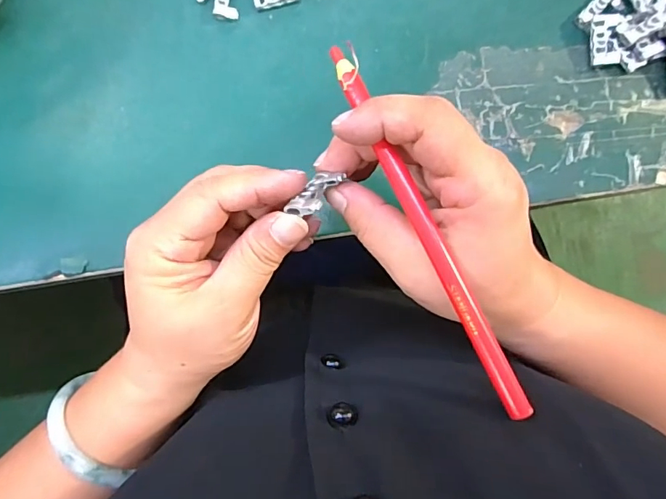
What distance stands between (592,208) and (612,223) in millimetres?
53

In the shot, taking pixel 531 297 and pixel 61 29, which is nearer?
pixel 531 297

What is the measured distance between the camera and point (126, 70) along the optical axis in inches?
11.75

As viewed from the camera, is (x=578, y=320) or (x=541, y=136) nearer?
(x=578, y=320)

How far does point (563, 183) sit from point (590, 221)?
2.766 feet

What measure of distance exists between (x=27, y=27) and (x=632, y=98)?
40.1 centimetres

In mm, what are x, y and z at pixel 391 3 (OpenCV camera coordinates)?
(38, -162, 302)

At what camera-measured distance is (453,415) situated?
18.5cm

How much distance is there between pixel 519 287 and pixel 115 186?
0.246 meters

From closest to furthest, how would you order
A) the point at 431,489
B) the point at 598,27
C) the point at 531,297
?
the point at 431,489 → the point at 531,297 → the point at 598,27

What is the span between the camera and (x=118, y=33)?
30.3 centimetres

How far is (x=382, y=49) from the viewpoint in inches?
11.67

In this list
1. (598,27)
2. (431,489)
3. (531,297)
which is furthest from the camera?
(598,27)

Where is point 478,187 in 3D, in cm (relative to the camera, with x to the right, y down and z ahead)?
(5.4, -2.3, 17.4)

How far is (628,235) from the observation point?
1.021 m

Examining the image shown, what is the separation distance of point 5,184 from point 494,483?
1.064 feet

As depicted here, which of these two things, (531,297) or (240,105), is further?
(240,105)

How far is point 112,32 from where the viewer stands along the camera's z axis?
0.303 m

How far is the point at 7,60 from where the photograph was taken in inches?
11.83

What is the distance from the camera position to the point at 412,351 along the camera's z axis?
0.775ft

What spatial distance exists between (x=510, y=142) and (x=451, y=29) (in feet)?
0.274

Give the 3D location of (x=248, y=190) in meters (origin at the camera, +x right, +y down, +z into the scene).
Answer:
(-0.035, -0.024, 0.187)

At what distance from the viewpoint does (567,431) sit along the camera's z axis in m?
0.176
